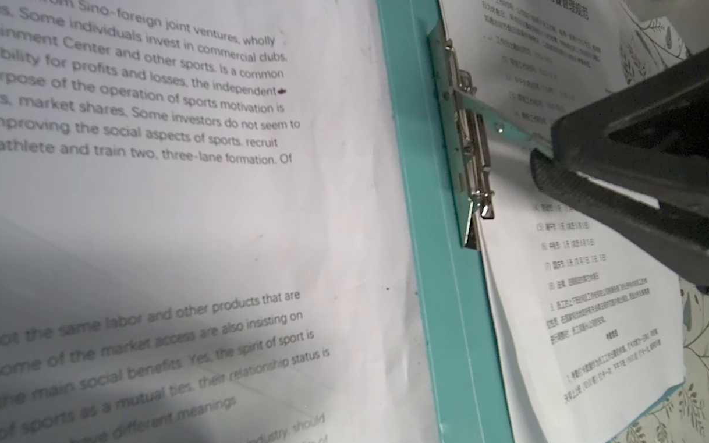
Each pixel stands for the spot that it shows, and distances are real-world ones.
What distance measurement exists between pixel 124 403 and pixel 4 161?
6.2 cm

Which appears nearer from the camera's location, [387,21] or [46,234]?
[46,234]

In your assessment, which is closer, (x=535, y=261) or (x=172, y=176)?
(x=172, y=176)

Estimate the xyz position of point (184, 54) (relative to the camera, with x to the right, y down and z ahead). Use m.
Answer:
(-0.052, -0.047, 0.124)

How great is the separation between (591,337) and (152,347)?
22.5cm

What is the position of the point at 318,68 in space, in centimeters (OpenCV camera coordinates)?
(-1.4, -5.2, 15.1)

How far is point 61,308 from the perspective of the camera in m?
0.090

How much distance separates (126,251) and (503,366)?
157mm

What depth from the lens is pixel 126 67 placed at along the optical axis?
11.2 centimetres

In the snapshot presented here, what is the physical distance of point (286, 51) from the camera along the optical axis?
0.145 meters

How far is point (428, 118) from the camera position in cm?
18.3

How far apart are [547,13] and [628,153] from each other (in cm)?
18.3

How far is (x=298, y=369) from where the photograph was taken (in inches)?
4.76

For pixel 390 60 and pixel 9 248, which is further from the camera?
pixel 390 60

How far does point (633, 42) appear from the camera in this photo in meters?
0.368

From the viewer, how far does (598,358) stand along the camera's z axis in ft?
0.724

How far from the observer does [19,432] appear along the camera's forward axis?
0.080 m

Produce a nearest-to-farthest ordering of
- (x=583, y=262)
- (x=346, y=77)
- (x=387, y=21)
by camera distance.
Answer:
1. (x=346, y=77)
2. (x=387, y=21)
3. (x=583, y=262)

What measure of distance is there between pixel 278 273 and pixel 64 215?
5.9 cm

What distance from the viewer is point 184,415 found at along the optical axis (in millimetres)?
100

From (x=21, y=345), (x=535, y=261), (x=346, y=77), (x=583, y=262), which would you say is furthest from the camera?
(x=583, y=262)

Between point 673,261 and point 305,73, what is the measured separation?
0.150 metres

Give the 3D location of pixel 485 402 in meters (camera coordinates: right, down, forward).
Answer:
(0.056, 0.074, 0.166)
